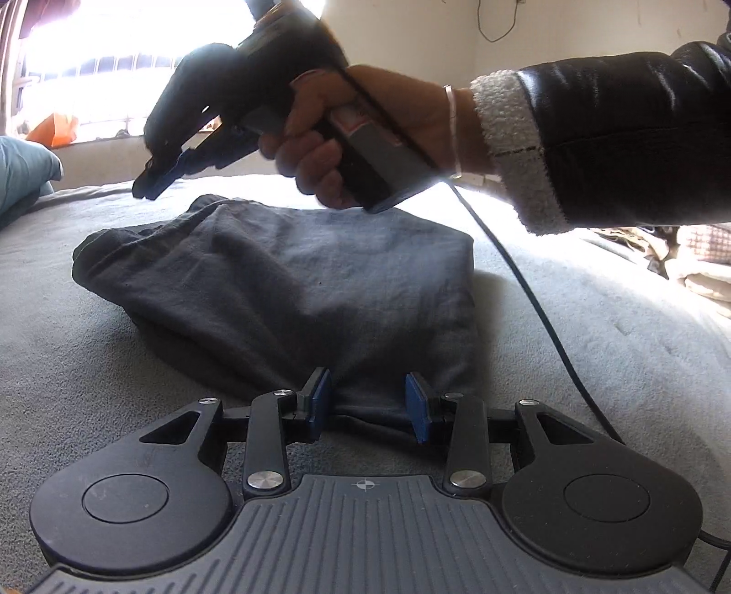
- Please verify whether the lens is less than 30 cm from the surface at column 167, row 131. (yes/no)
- yes
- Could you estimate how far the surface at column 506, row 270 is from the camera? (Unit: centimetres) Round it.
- 35 cm
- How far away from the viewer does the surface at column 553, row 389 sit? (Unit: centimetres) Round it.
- 17 cm
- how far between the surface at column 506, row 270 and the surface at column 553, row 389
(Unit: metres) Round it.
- 0.20 m
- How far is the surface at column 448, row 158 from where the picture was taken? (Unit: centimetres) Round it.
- 19 cm
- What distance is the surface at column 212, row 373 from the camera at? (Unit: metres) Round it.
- 0.14 m
